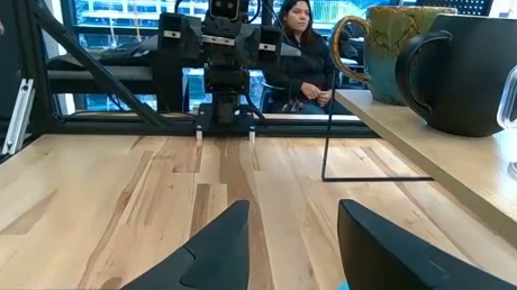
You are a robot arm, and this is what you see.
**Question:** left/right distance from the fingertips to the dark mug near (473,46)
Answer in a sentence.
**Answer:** In the left-right direction, the dark mug near (473,46) is displaced from the claw by 17 centimetres to the right.

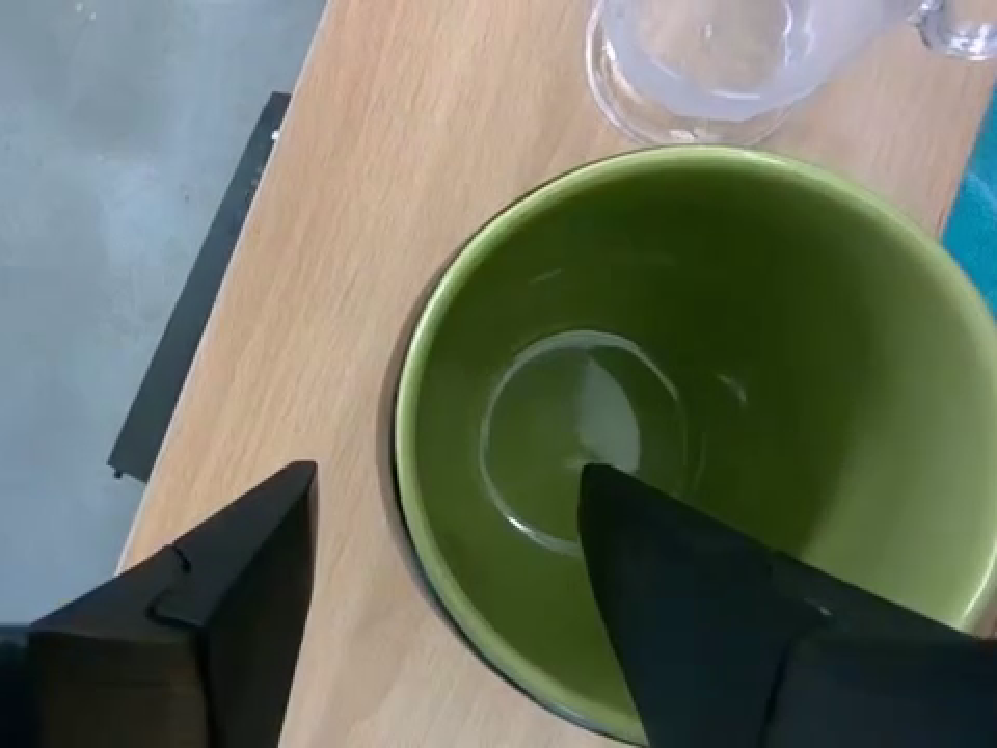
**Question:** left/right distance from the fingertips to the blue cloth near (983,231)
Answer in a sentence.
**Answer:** In the left-right direction, the blue cloth near (983,231) is displaced from the claw by 25 centimetres to the right.

